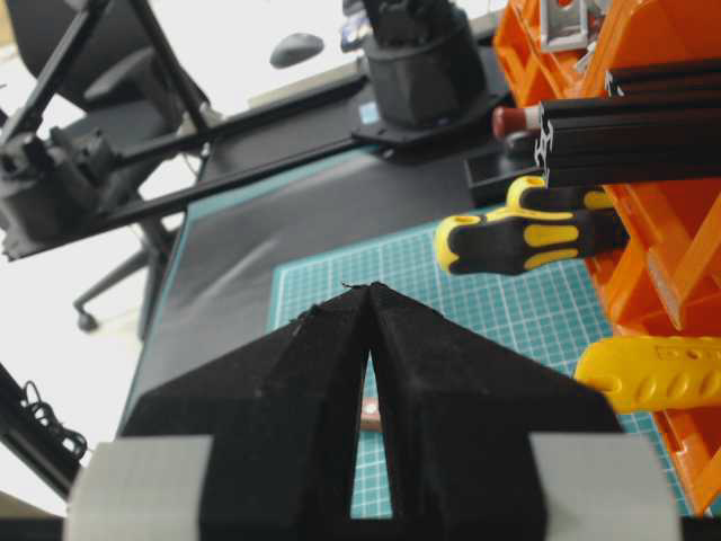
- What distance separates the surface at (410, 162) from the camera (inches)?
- approx. 29.5 in
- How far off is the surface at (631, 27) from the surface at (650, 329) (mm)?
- approx. 124 mm
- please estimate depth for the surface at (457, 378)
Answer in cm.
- approx. 8.3 cm
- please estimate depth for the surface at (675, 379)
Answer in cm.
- approx. 25.4 cm
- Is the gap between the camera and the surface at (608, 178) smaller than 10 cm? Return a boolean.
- false
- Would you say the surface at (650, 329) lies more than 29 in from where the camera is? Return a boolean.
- false
